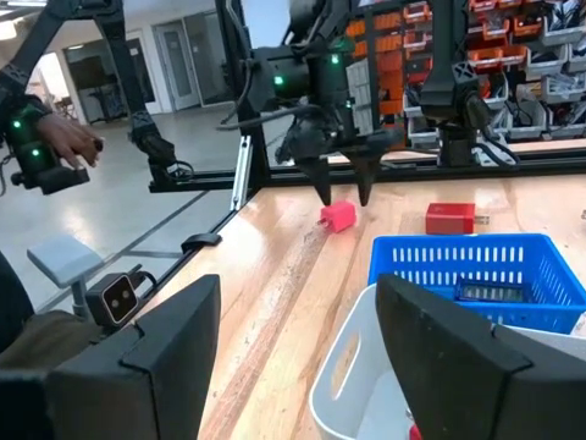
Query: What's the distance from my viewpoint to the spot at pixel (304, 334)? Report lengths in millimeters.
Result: 374 millimeters
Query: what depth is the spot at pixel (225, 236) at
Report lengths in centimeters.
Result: 59.5 centimeters
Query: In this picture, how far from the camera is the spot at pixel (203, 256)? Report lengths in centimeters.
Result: 55.0 centimeters
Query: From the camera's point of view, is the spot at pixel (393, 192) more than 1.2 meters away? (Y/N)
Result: N
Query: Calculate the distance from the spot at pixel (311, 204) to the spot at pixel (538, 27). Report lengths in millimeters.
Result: 1787 millimeters
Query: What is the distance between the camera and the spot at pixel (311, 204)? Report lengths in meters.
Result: 0.659 meters
